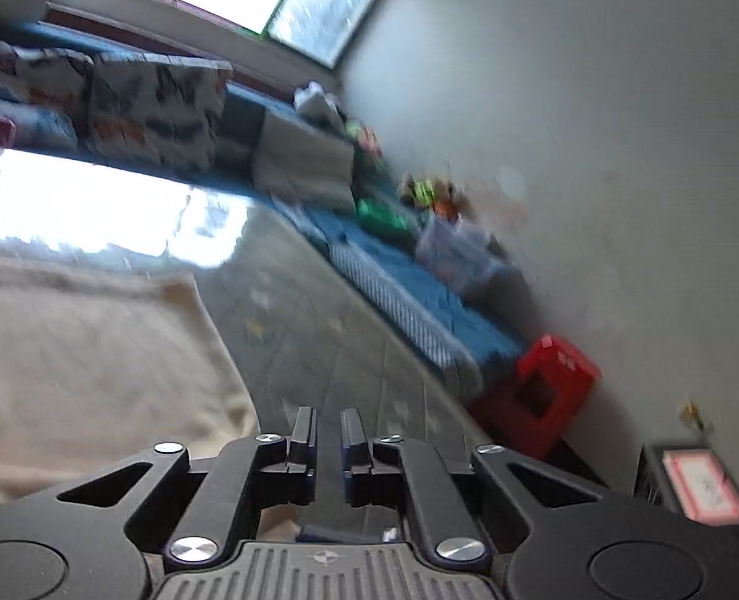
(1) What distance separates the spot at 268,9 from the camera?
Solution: 98.5 inches.
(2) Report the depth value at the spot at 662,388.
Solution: 65.6 inches.
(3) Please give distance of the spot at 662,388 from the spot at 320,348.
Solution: 72.2 inches.
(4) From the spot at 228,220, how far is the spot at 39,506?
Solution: 22.8 inches.
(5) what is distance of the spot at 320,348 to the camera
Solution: 17.6 inches.
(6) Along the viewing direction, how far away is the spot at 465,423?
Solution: 18.6 inches.
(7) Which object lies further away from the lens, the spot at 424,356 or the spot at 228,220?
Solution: The spot at 424,356.
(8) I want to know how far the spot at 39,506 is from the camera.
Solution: 2.3 inches.
